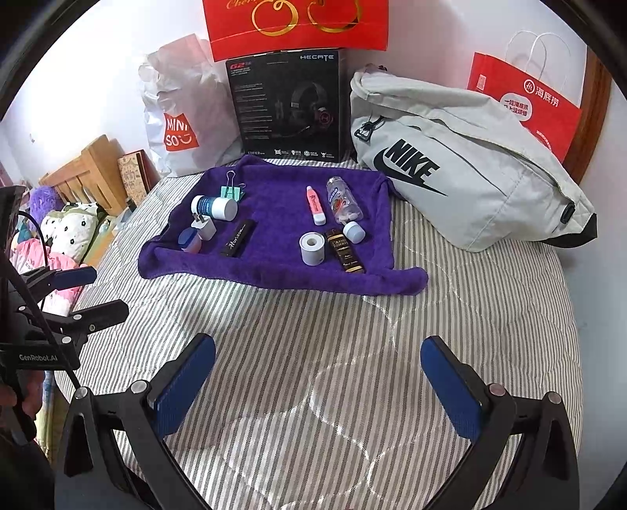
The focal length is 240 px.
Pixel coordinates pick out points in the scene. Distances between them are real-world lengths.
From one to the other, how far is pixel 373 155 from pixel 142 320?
44.5cm

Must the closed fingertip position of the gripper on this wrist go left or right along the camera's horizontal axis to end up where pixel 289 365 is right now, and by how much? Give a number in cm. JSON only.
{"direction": "left", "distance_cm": 3.2}

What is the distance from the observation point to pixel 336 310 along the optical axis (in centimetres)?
27.3

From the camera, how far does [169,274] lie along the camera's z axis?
31.6 centimetres

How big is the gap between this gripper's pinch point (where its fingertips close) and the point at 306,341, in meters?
0.13

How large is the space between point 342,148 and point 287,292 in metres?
0.32

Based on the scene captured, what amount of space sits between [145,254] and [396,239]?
0.37 m

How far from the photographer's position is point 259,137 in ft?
1.43

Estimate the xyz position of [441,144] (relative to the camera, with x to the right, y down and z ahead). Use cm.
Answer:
(16.7, -16.6, 26.7)

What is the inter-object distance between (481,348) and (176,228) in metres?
0.46

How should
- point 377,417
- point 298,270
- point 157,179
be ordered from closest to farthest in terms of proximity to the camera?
point 377,417 < point 298,270 < point 157,179

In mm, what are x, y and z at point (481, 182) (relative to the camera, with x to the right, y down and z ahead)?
(197, -103, 232)

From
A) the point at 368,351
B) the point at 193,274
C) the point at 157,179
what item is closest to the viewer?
the point at 368,351

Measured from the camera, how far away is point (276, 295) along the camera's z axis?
28.7 centimetres

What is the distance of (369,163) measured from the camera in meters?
0.39

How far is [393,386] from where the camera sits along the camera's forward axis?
218mm

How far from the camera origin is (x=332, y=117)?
374 mm

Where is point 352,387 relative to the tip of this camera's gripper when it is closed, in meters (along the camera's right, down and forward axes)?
(0.033, 0.085, 0.091)

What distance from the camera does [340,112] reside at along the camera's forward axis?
1.206ft

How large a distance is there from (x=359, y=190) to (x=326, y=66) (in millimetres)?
226

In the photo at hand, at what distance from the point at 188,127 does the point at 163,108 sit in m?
0.07

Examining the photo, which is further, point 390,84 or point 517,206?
point 390,84

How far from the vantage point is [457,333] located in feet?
0.80

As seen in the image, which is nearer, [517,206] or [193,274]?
[517,206]

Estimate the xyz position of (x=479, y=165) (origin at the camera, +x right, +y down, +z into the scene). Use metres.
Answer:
(0.198, -0.125, 0.230)

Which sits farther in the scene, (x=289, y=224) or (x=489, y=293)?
(x=289, y=224)

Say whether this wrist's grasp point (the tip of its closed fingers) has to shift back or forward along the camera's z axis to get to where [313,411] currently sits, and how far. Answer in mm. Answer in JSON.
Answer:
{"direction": "forward", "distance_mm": 79}
